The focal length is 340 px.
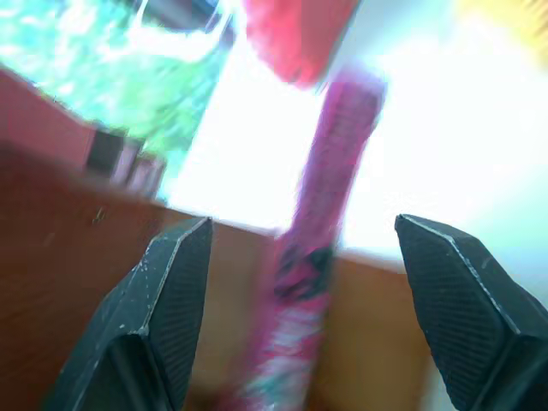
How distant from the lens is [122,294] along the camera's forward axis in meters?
0.064

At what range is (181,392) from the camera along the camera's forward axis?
2.74 inches

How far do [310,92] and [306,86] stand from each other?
11 millimetres

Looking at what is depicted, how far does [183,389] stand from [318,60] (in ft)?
1.310

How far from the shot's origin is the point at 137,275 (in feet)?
0.223

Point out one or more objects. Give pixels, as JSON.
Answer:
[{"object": "book", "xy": [334, 145]}]

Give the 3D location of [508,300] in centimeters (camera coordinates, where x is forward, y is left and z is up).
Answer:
(6.1, -4.3, -1.7)

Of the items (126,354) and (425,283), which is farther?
(425,283)

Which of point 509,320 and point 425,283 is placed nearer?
point 509,320

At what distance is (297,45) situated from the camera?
389 millimetres

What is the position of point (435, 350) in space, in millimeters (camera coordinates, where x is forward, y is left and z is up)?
(81, -39, -35)

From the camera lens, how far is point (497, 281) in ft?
0.214

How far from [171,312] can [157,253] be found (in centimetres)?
1.4

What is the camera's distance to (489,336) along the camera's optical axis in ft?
0.203

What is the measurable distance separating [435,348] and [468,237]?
0.094 ft

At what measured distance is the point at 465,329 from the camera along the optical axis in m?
0.068

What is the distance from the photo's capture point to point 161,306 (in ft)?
0.207
